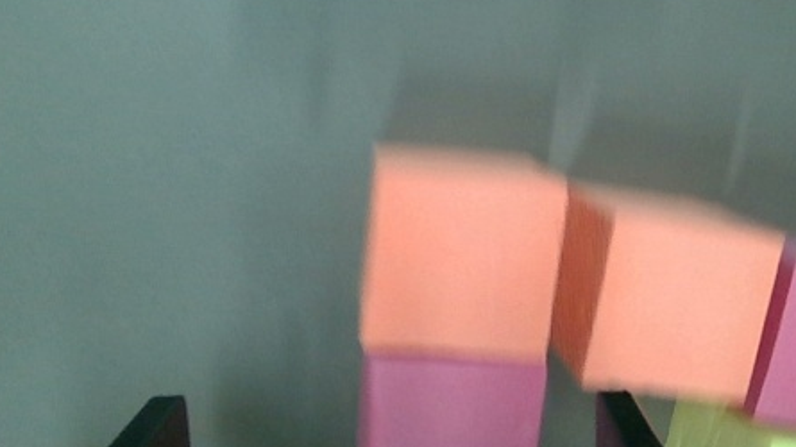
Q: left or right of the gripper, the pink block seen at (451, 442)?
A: For the pink block seen at (451, 442), it's right.
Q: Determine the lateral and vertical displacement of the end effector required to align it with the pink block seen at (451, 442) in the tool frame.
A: It's 15 millimetres right and 41 millimetres down.
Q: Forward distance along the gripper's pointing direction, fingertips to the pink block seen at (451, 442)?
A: Roughly 52 millimetres ahead of the tips.
